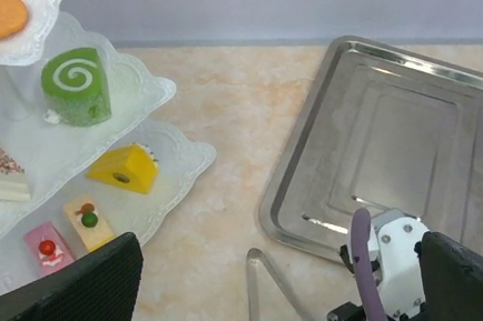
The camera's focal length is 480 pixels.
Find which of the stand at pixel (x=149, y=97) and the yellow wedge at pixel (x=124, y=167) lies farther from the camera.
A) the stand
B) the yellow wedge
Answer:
B
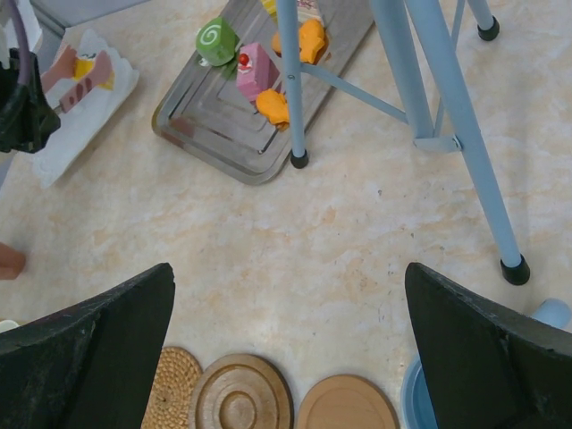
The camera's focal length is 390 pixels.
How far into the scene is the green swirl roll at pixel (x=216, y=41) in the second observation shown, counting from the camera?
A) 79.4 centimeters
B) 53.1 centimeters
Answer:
B
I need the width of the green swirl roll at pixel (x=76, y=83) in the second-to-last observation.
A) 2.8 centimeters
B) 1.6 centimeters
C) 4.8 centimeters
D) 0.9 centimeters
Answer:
C
